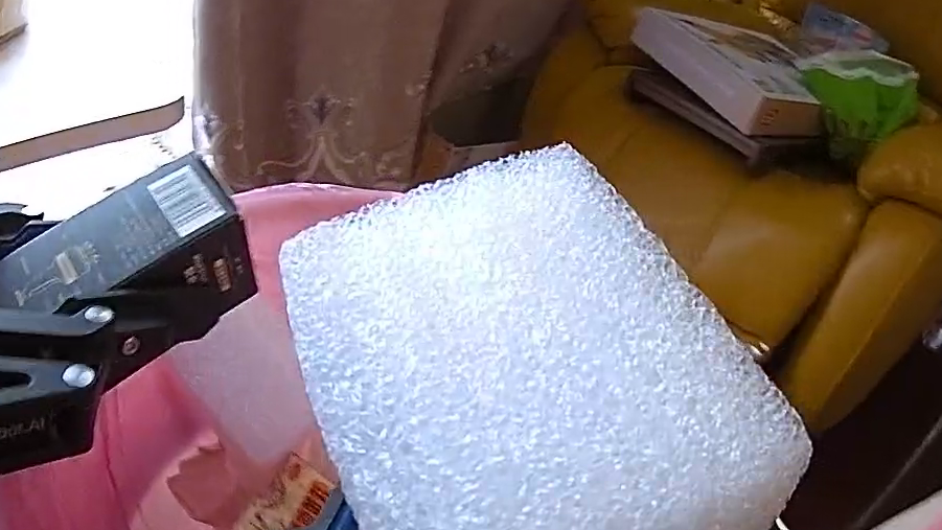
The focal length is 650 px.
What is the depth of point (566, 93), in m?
1.202
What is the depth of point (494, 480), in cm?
8.1
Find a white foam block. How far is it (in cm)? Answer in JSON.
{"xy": [564, 456], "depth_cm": 8.2}
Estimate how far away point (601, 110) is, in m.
1.129
